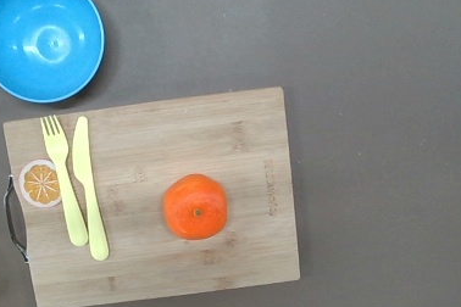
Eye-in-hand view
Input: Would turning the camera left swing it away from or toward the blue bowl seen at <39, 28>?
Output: toward
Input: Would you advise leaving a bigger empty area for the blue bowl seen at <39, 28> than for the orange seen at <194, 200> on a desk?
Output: yes
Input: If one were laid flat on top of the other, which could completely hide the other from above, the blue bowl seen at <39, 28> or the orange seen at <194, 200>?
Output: the blue bowl
